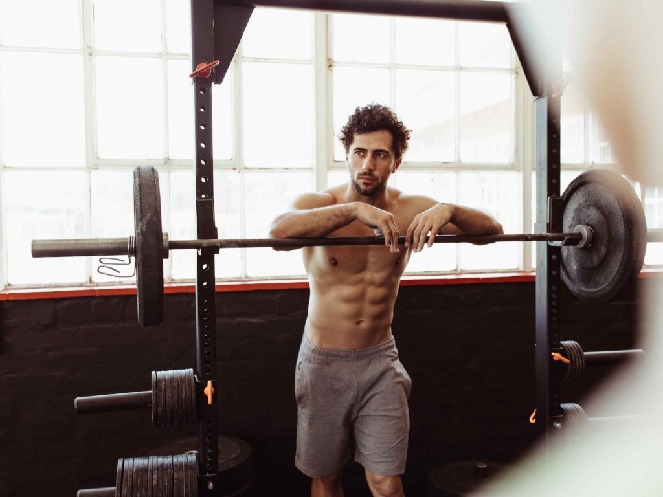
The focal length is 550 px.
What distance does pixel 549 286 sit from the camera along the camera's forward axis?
1.78 meters

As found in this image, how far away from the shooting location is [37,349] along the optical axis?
7.91 ft

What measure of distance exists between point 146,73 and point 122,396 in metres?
1.68

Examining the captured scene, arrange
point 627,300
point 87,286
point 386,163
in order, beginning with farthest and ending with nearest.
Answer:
point 627,300 > point 87,286 > point 386,163

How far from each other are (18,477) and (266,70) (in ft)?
7.09

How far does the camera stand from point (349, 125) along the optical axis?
2.15 m

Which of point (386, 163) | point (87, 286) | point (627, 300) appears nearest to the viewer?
point (386, 163)

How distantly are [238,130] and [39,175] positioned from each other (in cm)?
91

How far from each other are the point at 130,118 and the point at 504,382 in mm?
2279

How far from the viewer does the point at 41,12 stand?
247 cm

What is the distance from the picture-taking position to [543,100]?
5.79 ft

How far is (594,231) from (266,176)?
154cm

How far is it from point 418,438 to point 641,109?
204 centimetres

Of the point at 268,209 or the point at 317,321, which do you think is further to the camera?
the point at 268,209

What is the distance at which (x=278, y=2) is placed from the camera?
5.13ft

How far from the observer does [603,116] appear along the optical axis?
3.74 feet

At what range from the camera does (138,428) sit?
8.21 ft

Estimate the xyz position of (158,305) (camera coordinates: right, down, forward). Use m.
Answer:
(-0.41, 0.13, 1.31)

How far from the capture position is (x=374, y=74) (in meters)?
2.81

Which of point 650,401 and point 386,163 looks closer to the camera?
point 386,163

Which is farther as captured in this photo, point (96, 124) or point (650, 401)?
point (650, 401)

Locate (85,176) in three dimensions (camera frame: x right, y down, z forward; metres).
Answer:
(-1.13, -0.33, 2.53)

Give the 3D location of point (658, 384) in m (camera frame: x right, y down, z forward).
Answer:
(1.79, 0.75, 3.04)
